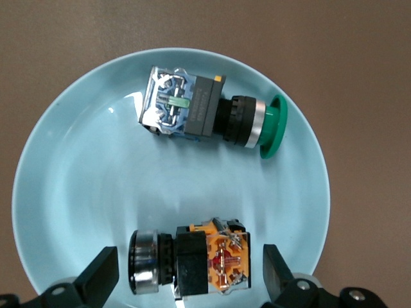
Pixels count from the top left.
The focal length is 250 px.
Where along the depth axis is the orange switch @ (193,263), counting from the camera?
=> 13.5 centimetres
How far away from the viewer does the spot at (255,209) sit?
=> 16.7 centimetres
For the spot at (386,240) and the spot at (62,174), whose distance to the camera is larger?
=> The spot at (386,240)
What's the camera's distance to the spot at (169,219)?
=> 16.3 centimetres
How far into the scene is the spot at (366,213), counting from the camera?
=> 17.6 centimetres
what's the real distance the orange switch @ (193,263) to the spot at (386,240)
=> 14.3 centimetres
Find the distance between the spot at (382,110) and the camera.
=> 17.6 centimetres
